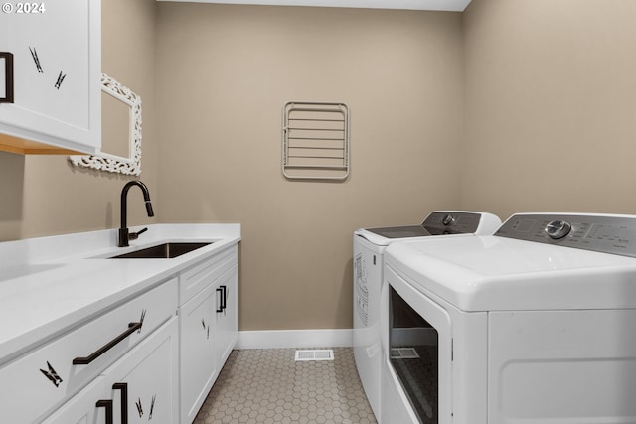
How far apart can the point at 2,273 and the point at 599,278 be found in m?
1.72

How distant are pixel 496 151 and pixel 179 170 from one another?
2233mm

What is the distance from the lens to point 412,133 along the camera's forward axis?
2303mm

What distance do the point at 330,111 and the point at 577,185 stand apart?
157 centimetres

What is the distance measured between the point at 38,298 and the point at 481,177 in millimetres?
2320

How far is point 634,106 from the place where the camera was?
110 cm

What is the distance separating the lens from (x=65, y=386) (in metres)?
0.63

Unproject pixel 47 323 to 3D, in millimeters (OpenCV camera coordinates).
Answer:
(-516, 212, 557)

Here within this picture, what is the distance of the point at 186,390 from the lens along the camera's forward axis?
4.12 feet

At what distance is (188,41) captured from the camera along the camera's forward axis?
7.20ft

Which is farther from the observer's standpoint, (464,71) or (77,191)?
(464,71)

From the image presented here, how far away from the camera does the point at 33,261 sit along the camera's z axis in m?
1.17

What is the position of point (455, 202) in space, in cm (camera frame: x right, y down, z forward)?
(110, -8, 233)

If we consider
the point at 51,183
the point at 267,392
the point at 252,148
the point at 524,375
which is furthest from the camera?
the point at 252,148

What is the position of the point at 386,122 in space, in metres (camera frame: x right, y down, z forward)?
(0.53, -0.70, 2.29)

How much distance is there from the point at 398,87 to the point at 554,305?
6.63ft

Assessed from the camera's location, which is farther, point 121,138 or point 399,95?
point 399,95

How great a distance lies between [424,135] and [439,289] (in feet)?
6.07

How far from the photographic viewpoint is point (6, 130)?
0.77 metres

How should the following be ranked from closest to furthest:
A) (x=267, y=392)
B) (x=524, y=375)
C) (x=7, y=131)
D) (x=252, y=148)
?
(x=524, y=375), (x=7, y=131), (x=267, y=392), (x=252, y=148)

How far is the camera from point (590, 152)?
1.27m

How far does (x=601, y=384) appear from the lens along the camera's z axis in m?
0.66

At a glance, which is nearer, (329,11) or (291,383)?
(291,383)
